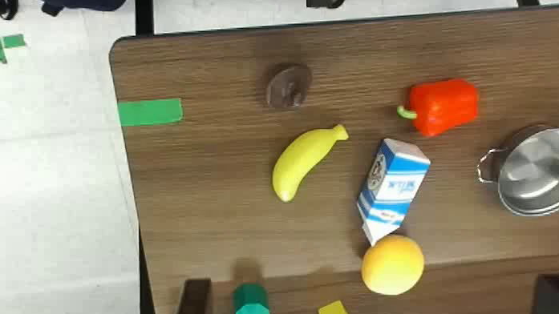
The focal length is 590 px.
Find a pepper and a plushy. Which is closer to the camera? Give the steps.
Pepper: at (443, 106), depth ≈ 56.5 cm
Plushy: at (394, 265), depth ≈ 66.5 cm
Comparison: 56.5 < 66.5
Closer: pepper
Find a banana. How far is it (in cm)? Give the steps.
Location: (308, 161)
Edges: (273, 190), (329, 128)
Span in the image = √((329 − 273)² + (190 − 128)²) = 84 px
Actual span ≈ 8.5 cm
Depth = focal length × actual span ÷ span in the image = 590 × 8.5 ÷ 84 = 59.7 cm
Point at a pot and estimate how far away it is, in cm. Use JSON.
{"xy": [544, 172], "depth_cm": 64.2}
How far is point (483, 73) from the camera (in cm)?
58.4
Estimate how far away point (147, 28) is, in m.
1.034
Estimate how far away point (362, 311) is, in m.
0.727
